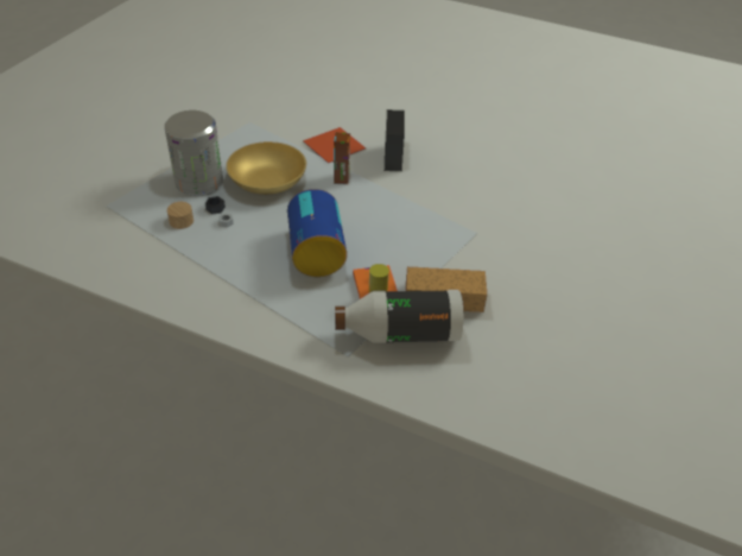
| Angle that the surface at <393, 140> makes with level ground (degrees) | 89 deg |
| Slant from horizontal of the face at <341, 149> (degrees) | 90 deg |
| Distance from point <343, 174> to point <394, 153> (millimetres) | 91 mm |
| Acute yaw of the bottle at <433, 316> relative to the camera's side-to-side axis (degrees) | 3 deg |
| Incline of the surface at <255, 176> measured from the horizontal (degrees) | 2 deg |
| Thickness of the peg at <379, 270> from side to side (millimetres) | 26 mm |
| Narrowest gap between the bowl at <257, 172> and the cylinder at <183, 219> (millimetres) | 76 mm |
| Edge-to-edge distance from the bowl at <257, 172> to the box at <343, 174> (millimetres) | 42 mm |
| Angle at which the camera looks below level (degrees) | 44 deg |
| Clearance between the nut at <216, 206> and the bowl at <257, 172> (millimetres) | 31 mm |
